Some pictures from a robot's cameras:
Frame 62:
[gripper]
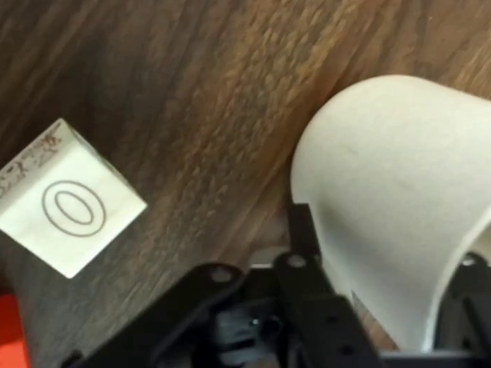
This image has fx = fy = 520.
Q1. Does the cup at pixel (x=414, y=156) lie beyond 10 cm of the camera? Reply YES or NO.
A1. YES

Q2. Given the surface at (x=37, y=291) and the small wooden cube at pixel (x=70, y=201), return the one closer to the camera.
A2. the small wooden cube at pixel (x=70, y=201)

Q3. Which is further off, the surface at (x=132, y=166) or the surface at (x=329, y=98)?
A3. the surface at (x=329, y=98)

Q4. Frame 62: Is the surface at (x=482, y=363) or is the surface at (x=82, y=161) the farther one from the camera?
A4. the surface at (x=82, y=161)

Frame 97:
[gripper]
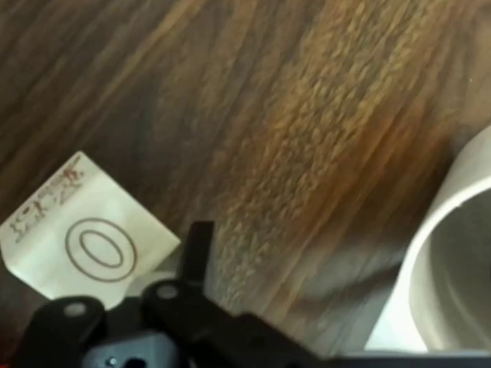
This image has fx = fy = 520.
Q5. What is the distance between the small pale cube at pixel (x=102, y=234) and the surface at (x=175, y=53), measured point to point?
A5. 6.0 cm

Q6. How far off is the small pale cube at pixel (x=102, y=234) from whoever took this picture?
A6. 13.2 cm

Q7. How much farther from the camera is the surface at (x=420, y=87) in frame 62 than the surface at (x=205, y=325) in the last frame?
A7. 9.2 cm

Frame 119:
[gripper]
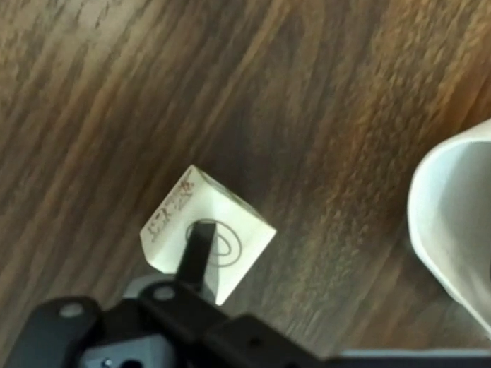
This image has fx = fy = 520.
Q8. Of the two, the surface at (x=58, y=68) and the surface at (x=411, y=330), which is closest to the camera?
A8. the surface at (x=58, y=68)

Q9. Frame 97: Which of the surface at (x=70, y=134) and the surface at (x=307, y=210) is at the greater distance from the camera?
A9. the surface at (x=307, y=210)

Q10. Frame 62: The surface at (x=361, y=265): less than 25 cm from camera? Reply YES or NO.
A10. YES

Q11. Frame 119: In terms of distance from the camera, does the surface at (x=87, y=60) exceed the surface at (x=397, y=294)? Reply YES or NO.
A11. NO

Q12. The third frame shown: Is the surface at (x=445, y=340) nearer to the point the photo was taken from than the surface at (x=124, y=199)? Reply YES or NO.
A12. NO

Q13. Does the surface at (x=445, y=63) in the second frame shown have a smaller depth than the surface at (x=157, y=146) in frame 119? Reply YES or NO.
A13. NO

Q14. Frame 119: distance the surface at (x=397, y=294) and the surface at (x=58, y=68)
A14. 16.3 cm

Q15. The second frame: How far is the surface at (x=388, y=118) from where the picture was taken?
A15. 20.5 cm

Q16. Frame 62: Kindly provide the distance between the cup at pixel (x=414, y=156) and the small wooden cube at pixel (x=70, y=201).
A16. 10.0 cm

